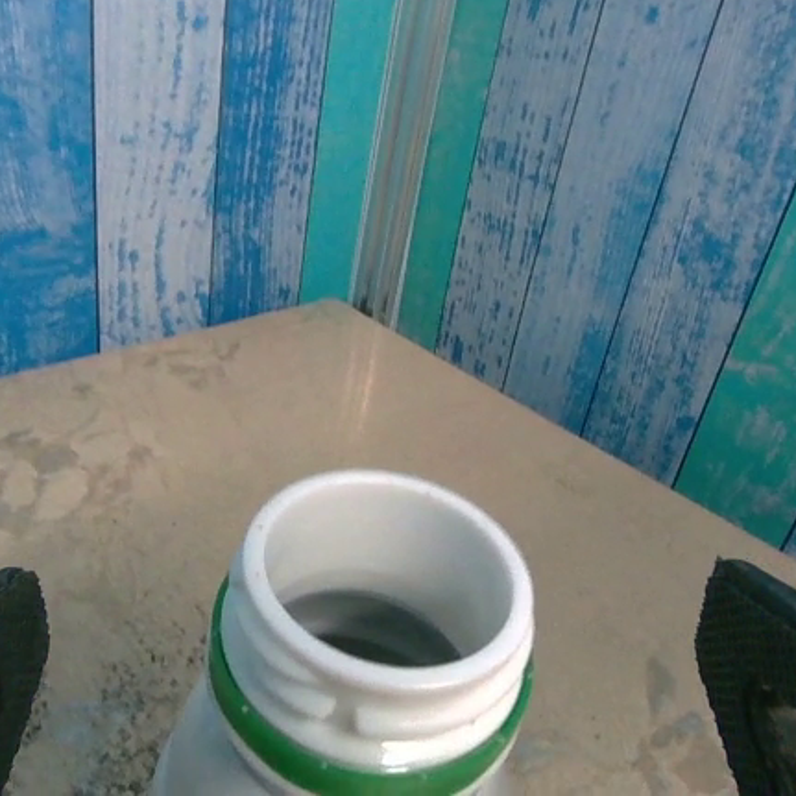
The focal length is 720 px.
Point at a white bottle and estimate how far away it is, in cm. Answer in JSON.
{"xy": [381, 566], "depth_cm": 9.8}
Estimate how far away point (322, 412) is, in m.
0.487
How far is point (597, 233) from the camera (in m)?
0.539
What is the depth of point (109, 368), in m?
0.494
